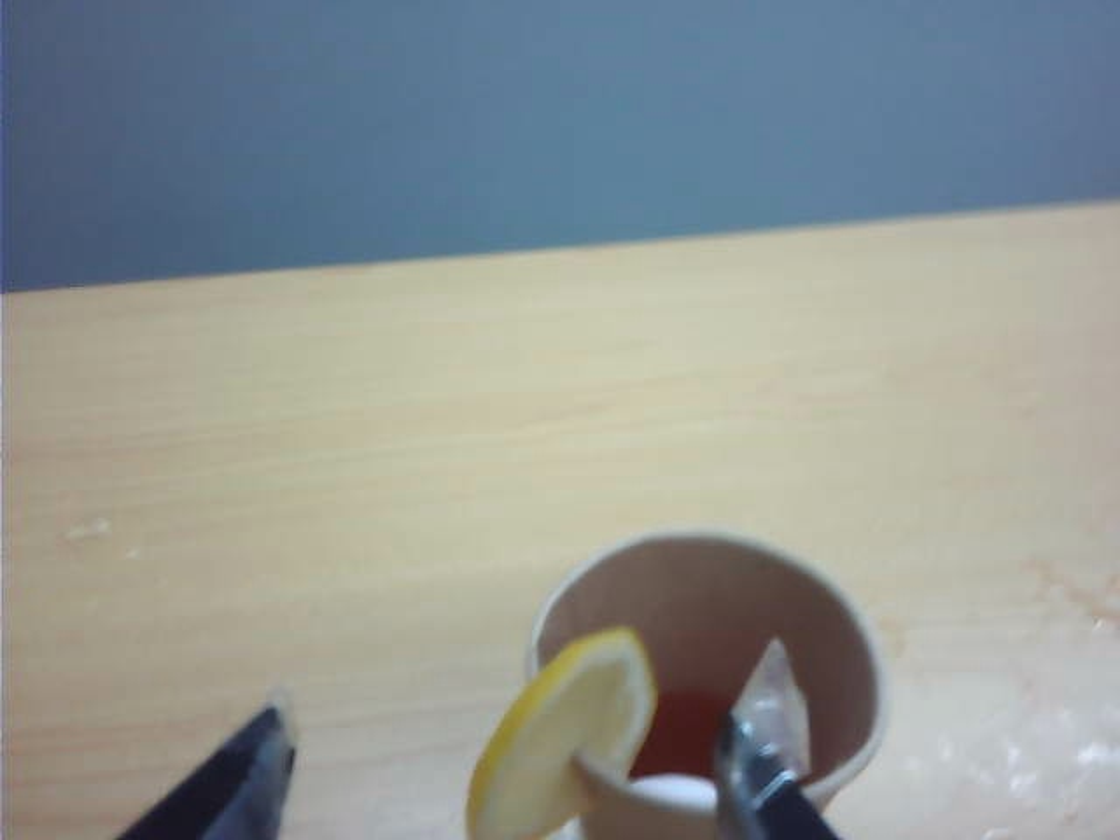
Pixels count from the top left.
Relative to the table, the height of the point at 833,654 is 8.3 cm.
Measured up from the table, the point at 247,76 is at 12.0 cm.
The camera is 23.6 cm above the table.
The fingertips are 14.9 cm off the table.
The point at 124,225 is 3.8 cm above the table.
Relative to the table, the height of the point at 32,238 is 3.5 cm.
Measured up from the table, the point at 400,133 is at 8.3 cm.
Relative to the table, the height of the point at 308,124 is 9.2 cm.
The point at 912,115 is 6.7 cm above the table.
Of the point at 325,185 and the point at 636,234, the point at 325,185 is higher.
